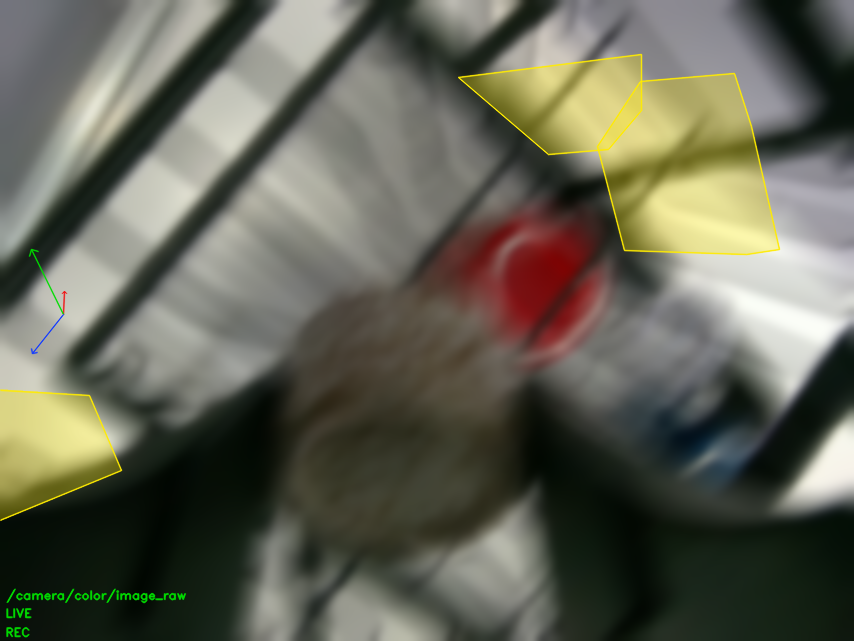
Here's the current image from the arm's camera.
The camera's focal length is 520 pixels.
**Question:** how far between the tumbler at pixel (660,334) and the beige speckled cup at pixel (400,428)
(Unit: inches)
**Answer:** 9.4

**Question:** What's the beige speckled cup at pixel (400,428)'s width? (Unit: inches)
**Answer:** 2.3

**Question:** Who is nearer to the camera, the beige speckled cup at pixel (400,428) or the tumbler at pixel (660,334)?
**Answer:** beige speckled cup

